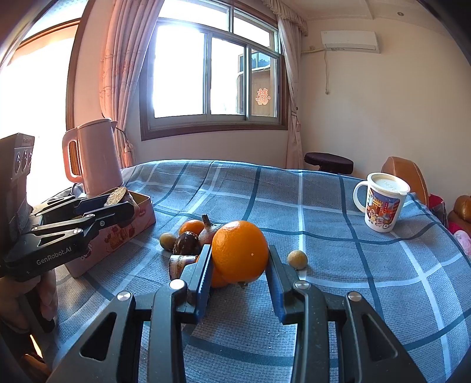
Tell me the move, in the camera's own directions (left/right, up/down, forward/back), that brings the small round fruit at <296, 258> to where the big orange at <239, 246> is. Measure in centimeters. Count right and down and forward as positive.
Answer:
[-7.3, -4.6, -11.4]
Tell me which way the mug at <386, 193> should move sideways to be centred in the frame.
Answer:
left
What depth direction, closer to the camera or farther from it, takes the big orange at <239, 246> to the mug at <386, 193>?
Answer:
farther
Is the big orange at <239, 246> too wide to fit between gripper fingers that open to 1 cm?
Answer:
yes
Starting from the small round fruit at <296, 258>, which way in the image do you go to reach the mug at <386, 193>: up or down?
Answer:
up
